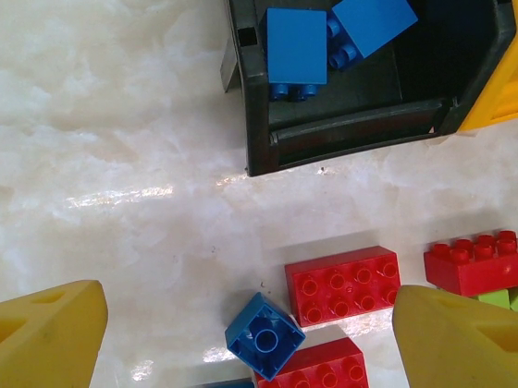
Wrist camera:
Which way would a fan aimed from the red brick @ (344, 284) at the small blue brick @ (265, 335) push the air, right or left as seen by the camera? Left
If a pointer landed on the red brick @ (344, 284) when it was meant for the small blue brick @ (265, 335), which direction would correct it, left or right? Left
